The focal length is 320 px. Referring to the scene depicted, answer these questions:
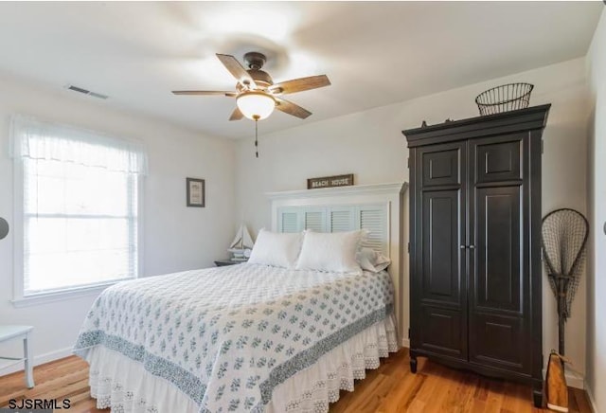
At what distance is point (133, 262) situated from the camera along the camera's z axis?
142 inches

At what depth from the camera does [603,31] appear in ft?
6.19

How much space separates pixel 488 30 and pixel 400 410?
2.55 metres

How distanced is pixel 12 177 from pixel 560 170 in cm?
452

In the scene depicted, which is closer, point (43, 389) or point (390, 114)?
point (43, 389)

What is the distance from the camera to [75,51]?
2275mm

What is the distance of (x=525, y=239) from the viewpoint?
2.22 meters

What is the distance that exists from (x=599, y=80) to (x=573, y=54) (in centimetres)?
51

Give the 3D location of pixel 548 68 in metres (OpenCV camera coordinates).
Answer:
(1.97, -1.10, 2.56)

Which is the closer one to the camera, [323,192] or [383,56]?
[383,56]

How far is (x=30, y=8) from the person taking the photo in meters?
1.82

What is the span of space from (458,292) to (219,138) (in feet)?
11.8

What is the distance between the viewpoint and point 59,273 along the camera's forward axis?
3051mm

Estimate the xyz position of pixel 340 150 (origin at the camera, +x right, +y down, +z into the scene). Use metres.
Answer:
(0.44, -0.66, 3.76)

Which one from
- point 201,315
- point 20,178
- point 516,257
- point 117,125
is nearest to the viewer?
point 201,315

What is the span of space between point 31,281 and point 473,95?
4.33 metres

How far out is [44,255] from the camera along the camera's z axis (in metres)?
2.96

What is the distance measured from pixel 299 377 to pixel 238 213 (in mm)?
3110

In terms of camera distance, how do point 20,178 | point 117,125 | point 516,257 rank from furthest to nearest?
point 117,125 → point 20,178 → point 516,257

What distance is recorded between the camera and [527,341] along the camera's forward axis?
7.25 ft

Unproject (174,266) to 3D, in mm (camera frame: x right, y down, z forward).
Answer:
(-1608, 754, 4008)

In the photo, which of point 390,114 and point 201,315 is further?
point 390,114

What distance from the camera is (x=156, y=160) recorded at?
3.84 metres
